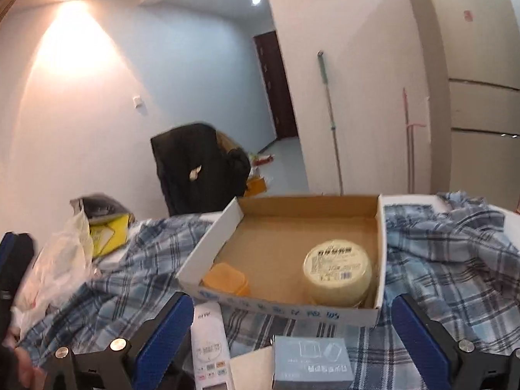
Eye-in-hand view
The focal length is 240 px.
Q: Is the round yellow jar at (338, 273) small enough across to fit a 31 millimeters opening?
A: no
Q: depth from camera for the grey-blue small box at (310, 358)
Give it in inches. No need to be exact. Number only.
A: 7
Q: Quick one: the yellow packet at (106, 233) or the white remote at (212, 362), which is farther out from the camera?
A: yellow packet
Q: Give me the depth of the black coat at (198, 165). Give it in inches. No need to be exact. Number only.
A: 55
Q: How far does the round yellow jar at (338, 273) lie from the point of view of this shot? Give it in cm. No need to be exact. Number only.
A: 22
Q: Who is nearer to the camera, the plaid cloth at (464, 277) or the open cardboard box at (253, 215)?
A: plaid cloth
